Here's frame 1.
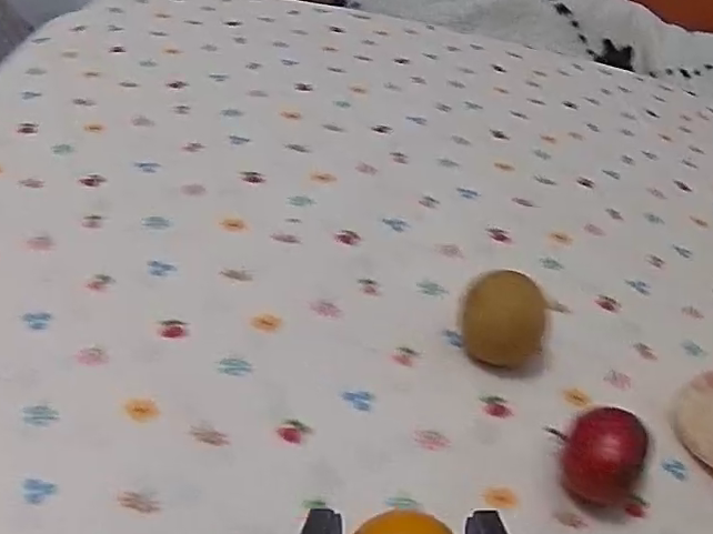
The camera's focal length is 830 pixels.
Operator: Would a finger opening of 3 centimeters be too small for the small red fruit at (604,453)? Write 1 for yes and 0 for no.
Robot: 0
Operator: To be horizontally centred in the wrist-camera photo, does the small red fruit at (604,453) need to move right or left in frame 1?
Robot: left
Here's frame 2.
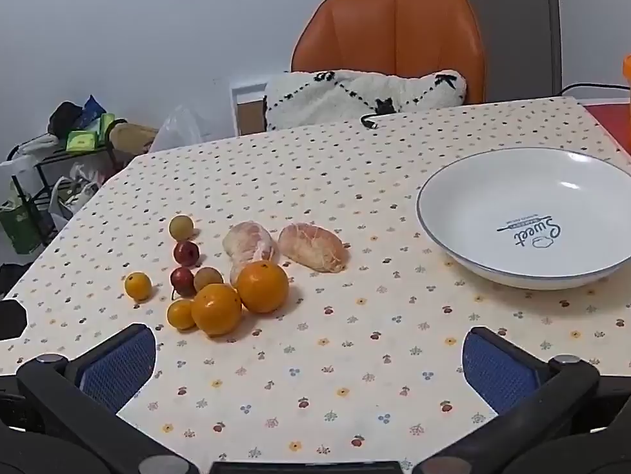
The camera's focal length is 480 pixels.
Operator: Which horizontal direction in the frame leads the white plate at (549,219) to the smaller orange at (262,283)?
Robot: left
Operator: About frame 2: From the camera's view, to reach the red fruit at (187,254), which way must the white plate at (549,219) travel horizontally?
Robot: left
